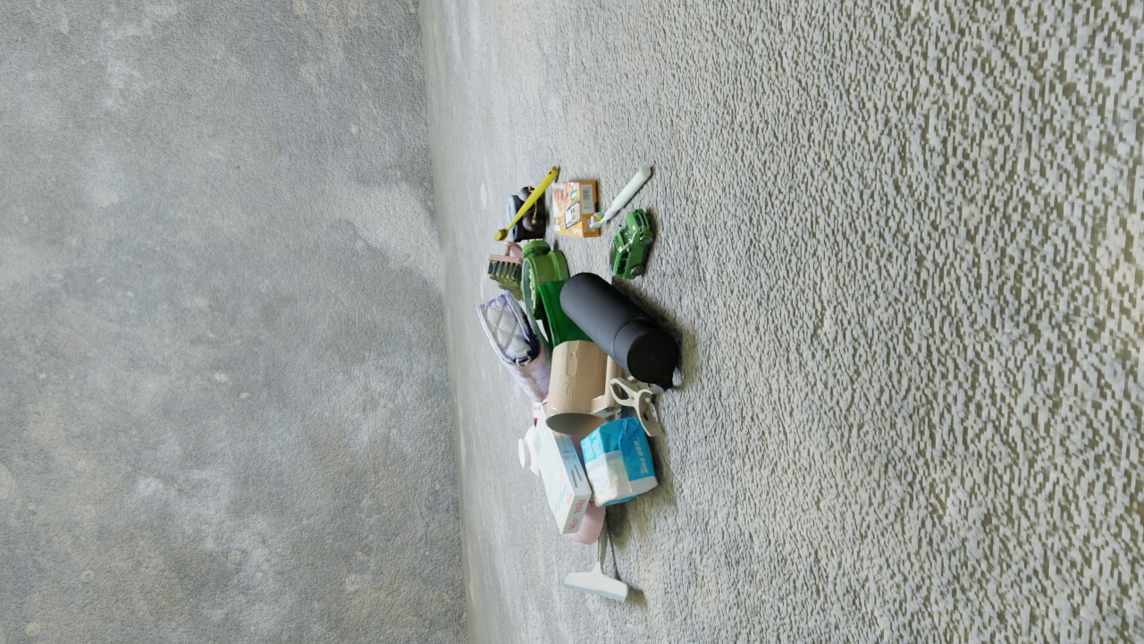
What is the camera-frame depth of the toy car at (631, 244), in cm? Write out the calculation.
Opposite edges: (642, 209), (620, 277)
True span across the line of sight ≈ 8.1 cm
Span in pixels = √((642 - 620)² + (277 - 209)²) = 71 px
Focal length ≈ 820 px
Depth = focal length · true span / span in pixels = 820 · 8.1 / 71 = 93.5 cm
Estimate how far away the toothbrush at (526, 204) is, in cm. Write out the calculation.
Opposite edges: (558, 167), (496, 240)
True span across the line of sight ≈ 15.5 cm
Span in pixels = √((558 - 496)² + (240 - 167)²) = 96 px
Depth = focal length · true span / span in pixels = 820 · 15.5 / 96 = 132.4 cm
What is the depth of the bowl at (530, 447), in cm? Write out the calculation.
Opposite edges: (533, 424), (534, 474)
True span across the line of sight ≈ 9.0 cm
Span in pixels = √((534 - 533)² + (474 - 424)²) = 50 px
Depth = focal length · true span / span in pixels = 820 · 9.0 / 50 = 147.6 cm
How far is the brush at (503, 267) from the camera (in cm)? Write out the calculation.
Opposite edges: (514, 242), (515, 298)
True span across the line of sight ≈ 9.8 cm
Span in pixels = √((515 - 514)² + (298 - 242)²) = 56 px
Depth = focal length · true span / span in pixels = 820 · 9.8 / 56 = 143.5 cm
